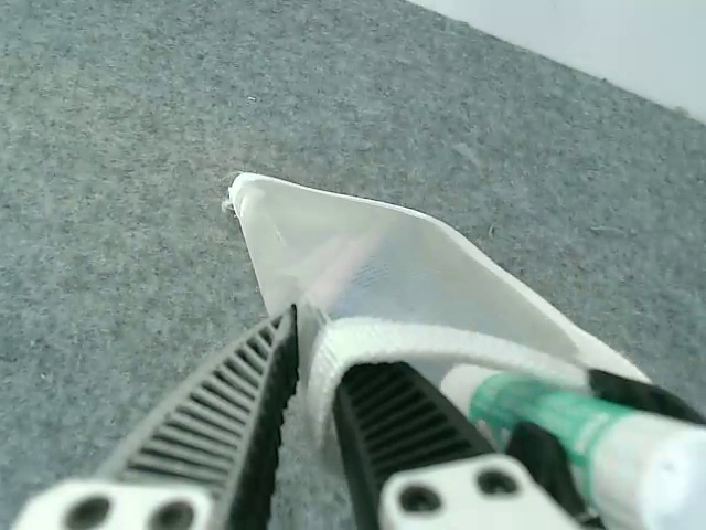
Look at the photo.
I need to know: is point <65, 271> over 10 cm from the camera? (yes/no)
Yes.

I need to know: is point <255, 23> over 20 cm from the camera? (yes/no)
Yes.

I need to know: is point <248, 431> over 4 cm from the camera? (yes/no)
Yes.

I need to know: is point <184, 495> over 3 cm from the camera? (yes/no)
Yes.

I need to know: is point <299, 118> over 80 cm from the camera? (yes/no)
No.

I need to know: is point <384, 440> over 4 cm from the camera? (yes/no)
Yes.

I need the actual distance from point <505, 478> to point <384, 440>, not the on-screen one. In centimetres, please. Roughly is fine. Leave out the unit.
2

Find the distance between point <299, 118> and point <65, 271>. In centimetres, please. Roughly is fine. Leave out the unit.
20

